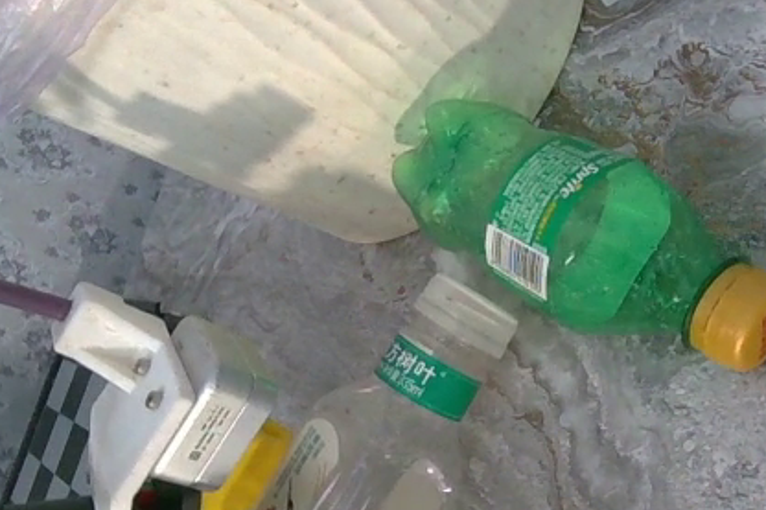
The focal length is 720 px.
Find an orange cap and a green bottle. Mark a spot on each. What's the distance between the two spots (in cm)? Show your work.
Orange cap: at (744, 312), depth ≈ 20.3 cm
Green bottle: at (601, 247), depth ≈ 22.7 cm
Difference in the image plane ≈ 4.1 cm
Depth difference = 22.7 - 20.3 = 2.4 cm
Straight-line distance = sqrt(difference in the image plane^2 + depth difference^2) = sqrt(4.1^2 + 2.4^2) = 4.8 cm
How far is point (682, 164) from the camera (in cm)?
27.3
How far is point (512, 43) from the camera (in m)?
0.312
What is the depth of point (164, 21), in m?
0.244
